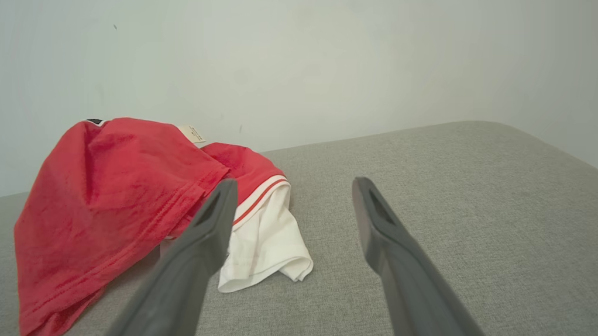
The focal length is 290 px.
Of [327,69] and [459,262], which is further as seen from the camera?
[327,69]

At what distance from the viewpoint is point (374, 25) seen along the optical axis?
0.570m

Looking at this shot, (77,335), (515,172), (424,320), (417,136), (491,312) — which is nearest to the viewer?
(424,320)

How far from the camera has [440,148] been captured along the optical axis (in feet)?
1.323

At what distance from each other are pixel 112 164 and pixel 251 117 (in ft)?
1.384

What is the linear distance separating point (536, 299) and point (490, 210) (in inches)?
3.82

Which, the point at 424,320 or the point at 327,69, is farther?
the point at 327,69

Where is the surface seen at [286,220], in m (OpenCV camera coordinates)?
(-0.011, 0.050, 0.273)

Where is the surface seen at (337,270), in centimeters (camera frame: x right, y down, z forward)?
(3.2, 8.5, 23.5)

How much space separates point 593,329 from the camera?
0.547ft

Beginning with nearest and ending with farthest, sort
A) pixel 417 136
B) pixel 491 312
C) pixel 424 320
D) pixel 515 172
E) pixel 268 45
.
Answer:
1. pixel 424 320
2. pixel 491 312
3. pixel 515 172
4. pixel 417 136
5. pixel 268 45

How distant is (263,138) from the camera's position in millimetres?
667

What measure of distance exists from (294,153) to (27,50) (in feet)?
1.999

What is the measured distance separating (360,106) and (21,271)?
0.587m

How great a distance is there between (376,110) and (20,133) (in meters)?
0.821

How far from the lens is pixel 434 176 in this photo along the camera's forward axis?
334 millimetres

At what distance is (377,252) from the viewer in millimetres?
84

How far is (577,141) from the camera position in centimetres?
65.5

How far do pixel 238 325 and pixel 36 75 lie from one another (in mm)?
726

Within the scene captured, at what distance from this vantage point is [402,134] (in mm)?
480

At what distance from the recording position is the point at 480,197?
28.8 cm

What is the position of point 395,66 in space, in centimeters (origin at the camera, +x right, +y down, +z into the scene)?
(20.1, -21.1, 60.0)

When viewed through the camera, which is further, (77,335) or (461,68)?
(461,68)
